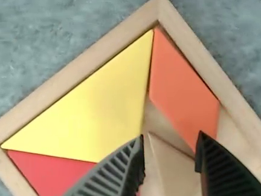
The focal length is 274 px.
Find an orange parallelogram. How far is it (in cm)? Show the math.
Location: (183, 94)
Edge pixels: (151, 60), (213, 137)
Span in the image = sqrt((213 - 151)^2 + (137 - 60)^2) = 99 px
Real span: about 4.7 cm
Depth = focal length * real span / span in the image = 274 * 4.7 / 99 = 13.0 cm
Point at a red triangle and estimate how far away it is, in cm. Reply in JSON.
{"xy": [47, 173], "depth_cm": 13.0}
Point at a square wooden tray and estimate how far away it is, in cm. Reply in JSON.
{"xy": [234, 103], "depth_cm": 13.0}
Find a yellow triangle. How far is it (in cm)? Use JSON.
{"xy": [96, 109], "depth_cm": 12.7}
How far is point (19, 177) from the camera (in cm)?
13.1
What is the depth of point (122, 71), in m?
0.126
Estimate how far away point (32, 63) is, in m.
0.138
